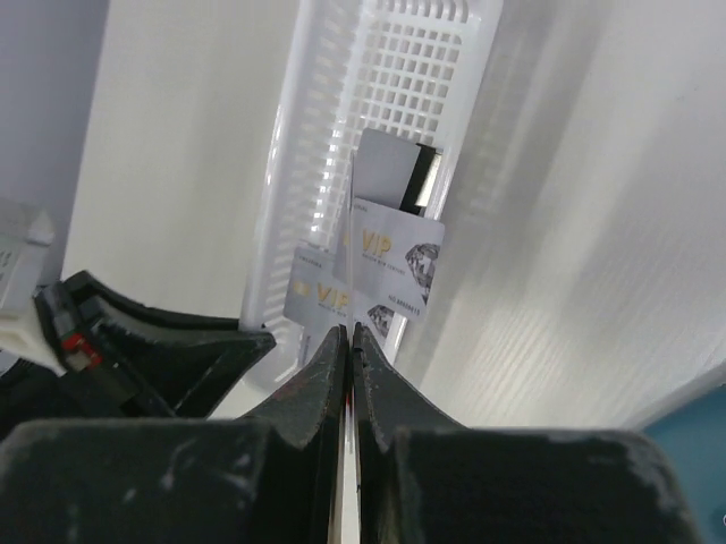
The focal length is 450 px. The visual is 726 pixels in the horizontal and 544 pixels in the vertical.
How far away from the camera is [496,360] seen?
10.73 inches

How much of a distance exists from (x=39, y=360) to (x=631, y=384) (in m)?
0.288

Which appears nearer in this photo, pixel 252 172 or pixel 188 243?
pixel 252 172

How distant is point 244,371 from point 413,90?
0.687ft

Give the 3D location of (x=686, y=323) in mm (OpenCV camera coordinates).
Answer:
(161, 24, 219)

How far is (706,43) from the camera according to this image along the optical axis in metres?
0.209

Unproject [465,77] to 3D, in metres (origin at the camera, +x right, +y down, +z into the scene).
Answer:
(0.061, -0.118, 0.262)

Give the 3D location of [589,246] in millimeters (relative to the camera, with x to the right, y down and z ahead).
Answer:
(123, -16, 240)

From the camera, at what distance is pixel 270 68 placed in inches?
13.93

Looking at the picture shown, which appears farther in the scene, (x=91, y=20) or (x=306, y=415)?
(x=91, y=20)

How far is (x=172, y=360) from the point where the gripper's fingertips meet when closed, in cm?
14.3

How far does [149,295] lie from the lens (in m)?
0.464

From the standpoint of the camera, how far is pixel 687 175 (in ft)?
0.705

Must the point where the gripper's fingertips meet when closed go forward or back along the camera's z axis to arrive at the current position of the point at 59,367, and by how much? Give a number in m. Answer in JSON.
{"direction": "forward", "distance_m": 0.049}

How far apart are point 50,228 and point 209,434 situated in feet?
0.649

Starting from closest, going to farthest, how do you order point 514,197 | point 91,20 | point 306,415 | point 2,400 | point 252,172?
1. point 306,415
2. point 2,400
3. point 514,197
4. point 252,172
5. point 91,20

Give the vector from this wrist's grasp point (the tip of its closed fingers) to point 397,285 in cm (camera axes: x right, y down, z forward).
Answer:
(2.3, -1.5, 9.5)

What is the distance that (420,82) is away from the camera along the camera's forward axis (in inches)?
10.85

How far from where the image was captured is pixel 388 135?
0.276 m

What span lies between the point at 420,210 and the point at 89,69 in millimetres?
513

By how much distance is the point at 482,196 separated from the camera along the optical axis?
270 mm

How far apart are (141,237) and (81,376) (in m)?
0.292

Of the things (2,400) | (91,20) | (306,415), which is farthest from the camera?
(91,20)

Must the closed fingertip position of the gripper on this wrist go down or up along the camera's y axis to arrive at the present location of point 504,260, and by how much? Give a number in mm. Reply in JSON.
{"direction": "up", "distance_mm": 30}

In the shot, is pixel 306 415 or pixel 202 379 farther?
pixel 202 379

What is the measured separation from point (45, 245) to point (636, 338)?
0.284 m

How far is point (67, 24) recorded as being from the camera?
50.9 centimetres
